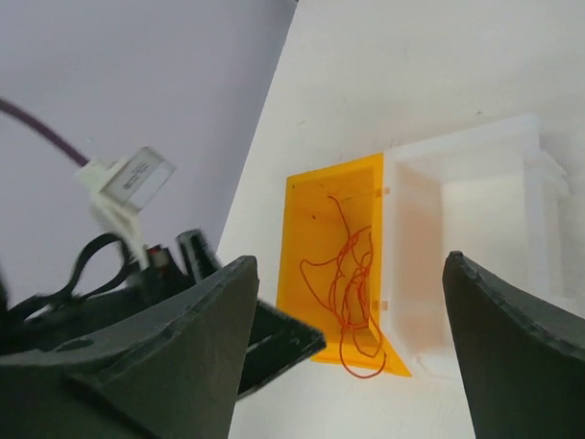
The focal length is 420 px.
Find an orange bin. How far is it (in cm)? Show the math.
Pixel: (346, 182)
Edge pixels: (322, 170), (346, 363)
Span in the image = sqrt((346 - 322)^2 + (363 - 170)^2) = 194 px
Physical span ≈ 17.6 cm
Distance = focal length * physical span / span in the image = 420 * 17.6 / 194 = 38.1 cm
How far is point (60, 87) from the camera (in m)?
0.486
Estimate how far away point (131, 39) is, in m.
0.528
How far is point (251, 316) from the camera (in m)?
0.140
